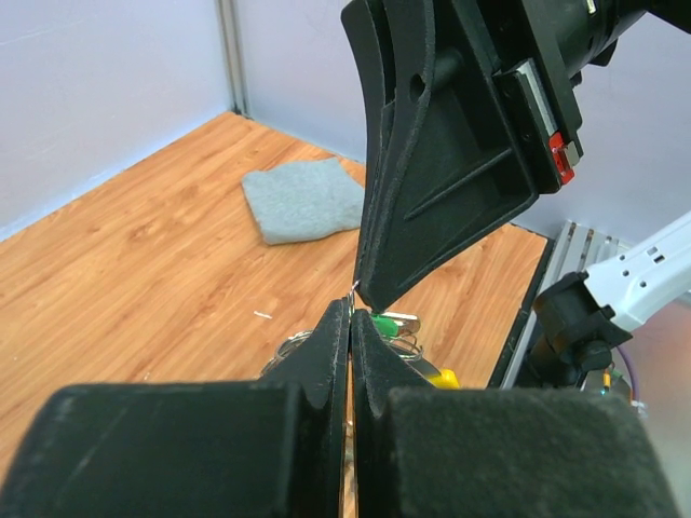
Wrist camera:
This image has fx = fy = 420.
Which one is closer to the lens, the point at <638, 283> or the point at <322, 86>, in this image? Answer in a sentence.
That's the point at <638, 283>.

Which one is closer to the lens, the point at <111, 82> or the point at <619, 262>, in this image? Answer in a sentence.
That's the point at <619, 262>.

Which one is closer to the lens, the point at <448, 82> or the point at <434, 275>, in this image? Answer in a sentence.
That's the point at <448, 82>.

distance from camera to the point at <542, 95>? Tell me briefly.
Looks like 14.9 centimetres.

The point at <638, 283> from the point at <434, 275>, distance? Tell me briefly.
Around 27.8 centimetres.

How far apart are the point at <619, 262> and the point at <322, 86> in real space, point to point? Tell me briefly.
Estimated: 62.1 centimetres.

